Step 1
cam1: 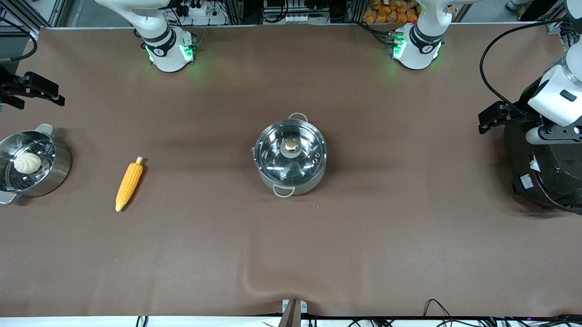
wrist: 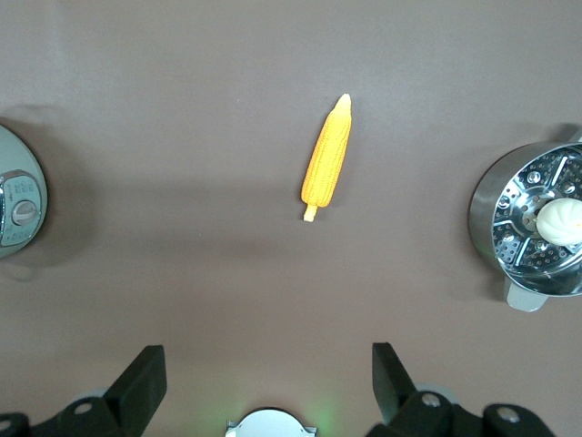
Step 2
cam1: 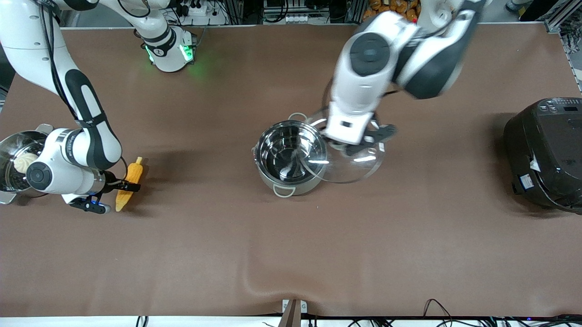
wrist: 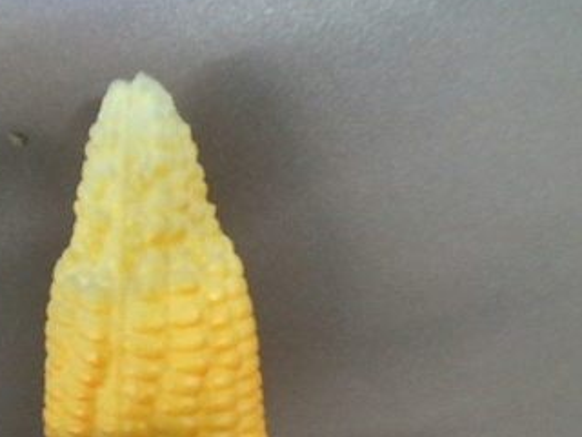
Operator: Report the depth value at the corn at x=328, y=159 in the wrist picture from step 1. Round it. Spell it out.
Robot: fifty-five centimetres
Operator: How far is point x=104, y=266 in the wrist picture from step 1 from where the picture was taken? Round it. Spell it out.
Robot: sixty-five centimetres
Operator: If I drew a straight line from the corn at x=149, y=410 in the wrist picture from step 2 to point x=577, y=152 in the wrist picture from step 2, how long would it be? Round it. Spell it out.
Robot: eleven centimetres
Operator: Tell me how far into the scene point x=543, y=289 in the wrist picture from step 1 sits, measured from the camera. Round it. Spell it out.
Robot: fifty-six centimetres
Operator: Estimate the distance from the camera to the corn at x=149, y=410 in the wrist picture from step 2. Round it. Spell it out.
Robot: twelve centimetres
